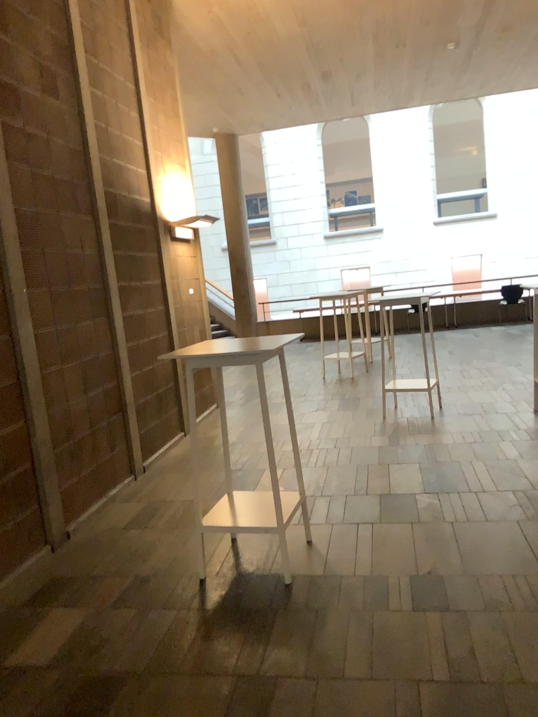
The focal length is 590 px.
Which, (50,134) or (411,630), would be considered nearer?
(411,630)

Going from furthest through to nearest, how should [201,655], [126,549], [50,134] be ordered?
[50,134] > [126,549] > [201,655]

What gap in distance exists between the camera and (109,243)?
4688 mm

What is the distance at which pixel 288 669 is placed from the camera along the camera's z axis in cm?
228

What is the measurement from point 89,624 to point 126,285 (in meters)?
2.92

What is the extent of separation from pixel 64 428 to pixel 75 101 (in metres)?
2.45

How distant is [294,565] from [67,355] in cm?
202

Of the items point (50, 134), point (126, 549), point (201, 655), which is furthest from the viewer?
point (50, 134)

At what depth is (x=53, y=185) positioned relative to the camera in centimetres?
394

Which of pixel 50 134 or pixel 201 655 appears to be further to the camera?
pixel 50 134

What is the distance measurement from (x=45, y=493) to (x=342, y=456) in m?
2.29

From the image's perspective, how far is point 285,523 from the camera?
296 cm

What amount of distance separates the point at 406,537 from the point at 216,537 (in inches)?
41.3

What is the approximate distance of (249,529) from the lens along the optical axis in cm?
301

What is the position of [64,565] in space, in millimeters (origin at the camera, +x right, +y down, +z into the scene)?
(-1157, 1178, 3330)

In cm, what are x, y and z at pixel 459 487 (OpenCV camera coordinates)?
(125, 86, 389)

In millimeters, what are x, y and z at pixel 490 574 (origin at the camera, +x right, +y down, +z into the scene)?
(1046, 1035, 2812)

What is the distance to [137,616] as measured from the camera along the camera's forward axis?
9.07 ft

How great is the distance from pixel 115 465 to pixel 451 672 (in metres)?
2.98

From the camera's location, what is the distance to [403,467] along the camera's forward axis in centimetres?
437

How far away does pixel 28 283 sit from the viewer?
350 centimetres

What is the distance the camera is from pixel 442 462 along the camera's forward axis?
439 cm
